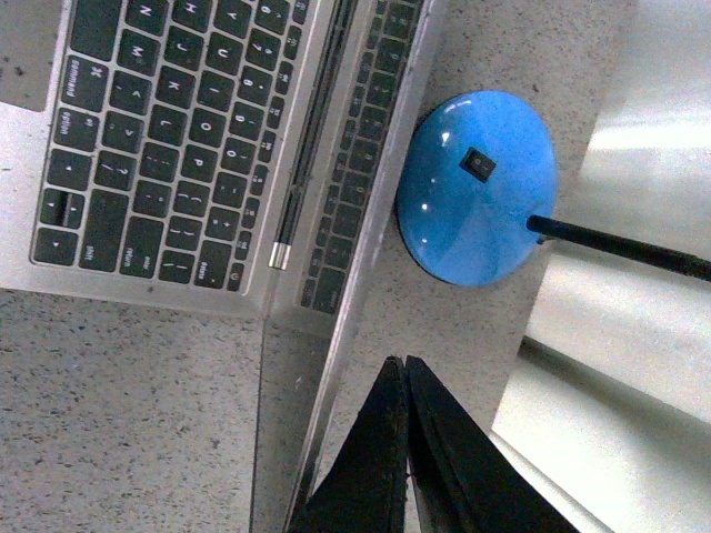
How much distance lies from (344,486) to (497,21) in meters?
0.327

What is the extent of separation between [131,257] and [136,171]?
1.72 inches

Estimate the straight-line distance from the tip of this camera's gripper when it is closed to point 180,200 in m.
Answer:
0.176

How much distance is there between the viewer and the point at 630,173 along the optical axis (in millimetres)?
336

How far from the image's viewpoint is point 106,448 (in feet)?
0.832

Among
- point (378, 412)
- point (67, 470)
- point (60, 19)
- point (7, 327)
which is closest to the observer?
point (378, 412)

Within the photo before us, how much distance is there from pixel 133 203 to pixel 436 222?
18.2 cm

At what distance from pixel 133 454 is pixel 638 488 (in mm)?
316

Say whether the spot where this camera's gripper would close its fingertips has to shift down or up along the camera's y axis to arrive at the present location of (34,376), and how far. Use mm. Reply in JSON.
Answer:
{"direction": "down", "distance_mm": 32}

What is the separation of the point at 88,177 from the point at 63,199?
1.5 centimetres

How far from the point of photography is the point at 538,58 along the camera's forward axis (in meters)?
0.323

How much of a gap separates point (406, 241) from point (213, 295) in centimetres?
13.2

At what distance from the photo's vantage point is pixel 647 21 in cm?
36.1

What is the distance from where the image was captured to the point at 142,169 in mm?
221

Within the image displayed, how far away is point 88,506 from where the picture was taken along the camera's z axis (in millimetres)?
258

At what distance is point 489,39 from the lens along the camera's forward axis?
30.1 centimetres

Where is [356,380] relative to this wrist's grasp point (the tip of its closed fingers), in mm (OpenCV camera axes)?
(-8, 56, 219)

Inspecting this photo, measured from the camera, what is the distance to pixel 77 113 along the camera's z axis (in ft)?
0.668

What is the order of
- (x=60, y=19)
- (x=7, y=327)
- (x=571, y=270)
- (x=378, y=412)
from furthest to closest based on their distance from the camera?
1. (x=571, y=270)
2. (x=7, y=327)
3. (x=60, y=19)
4. (x=378, y=412)

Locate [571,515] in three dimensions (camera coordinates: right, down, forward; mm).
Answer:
(157, 178, 319)

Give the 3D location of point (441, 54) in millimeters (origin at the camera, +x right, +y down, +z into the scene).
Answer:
(56, -142, 287)

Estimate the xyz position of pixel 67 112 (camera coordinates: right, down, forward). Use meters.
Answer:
(-0.133, -0.074, 0.202)

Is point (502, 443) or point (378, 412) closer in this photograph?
point (378, 412)

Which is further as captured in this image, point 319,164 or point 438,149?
point 438,149

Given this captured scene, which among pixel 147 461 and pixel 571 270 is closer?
pixel 147 461

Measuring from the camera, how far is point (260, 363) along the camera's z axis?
0.284 meters

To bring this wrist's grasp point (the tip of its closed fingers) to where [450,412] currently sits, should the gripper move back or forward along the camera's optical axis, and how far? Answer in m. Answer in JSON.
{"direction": "back", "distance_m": 0.022}
